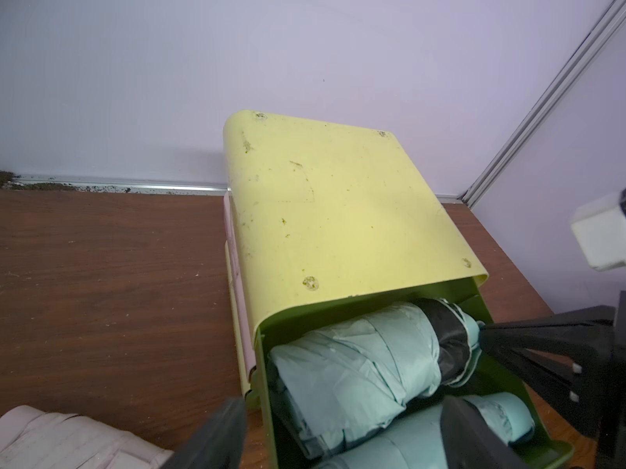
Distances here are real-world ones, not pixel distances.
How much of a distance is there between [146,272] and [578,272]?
82.7cm

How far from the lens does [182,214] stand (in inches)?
18.40

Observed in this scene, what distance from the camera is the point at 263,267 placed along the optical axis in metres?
0.162

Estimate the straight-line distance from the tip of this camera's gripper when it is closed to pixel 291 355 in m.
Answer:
0.065

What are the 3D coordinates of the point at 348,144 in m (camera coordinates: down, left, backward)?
(-0.082, -0.037, -0.264)

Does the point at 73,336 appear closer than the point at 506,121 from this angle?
Yes

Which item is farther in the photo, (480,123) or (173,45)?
(480,123)

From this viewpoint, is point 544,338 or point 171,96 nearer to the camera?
point 544,338

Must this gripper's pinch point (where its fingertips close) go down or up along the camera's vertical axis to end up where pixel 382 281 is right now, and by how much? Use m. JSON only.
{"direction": "up", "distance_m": 0.027}

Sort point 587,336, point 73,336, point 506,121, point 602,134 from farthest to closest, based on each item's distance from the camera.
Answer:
point 506,121
point 602,134
point 73,336
point 587,336

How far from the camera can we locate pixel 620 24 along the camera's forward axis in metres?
0.478

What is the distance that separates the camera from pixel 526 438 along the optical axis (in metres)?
0.168

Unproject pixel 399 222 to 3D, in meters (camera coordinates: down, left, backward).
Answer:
(-0.008, -0.073, -0.213)

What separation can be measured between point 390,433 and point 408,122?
54.8cm

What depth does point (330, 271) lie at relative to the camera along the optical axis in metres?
0.167

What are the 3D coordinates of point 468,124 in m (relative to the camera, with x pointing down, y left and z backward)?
(-0.234, -0.357, -0.589)

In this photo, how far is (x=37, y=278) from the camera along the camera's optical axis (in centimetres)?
34.7

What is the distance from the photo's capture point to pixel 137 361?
1.011ft

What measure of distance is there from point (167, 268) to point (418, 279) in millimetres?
353

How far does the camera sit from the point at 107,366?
0.299 m

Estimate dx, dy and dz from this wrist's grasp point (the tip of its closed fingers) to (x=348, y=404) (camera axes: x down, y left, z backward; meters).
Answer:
(0.029, -0.010, -0.045)

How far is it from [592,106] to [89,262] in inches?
36.66

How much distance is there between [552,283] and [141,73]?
874 mm

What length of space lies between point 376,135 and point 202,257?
0.302 meters

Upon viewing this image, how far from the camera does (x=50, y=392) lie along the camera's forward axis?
27.4 centimetres

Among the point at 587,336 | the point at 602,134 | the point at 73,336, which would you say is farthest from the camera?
the point at 602,134

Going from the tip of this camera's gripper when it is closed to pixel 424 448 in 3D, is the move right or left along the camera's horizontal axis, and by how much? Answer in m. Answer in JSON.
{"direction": "right", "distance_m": 0.049}
